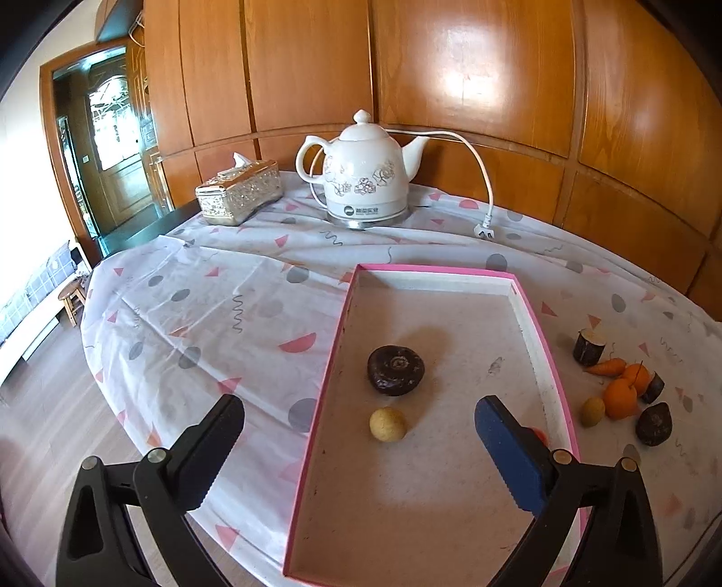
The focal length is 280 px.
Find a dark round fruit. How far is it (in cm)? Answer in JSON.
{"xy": [395, 370], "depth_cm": 21.0}
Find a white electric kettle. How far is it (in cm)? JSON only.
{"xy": [367, 176], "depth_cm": 39.1}
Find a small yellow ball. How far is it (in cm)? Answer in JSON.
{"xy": [387, 422], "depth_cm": 17.8}
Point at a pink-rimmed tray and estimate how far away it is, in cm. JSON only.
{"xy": [424, 508], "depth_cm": 14.9}
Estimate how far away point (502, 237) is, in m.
0.420
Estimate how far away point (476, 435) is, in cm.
18.5
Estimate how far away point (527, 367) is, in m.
0.225
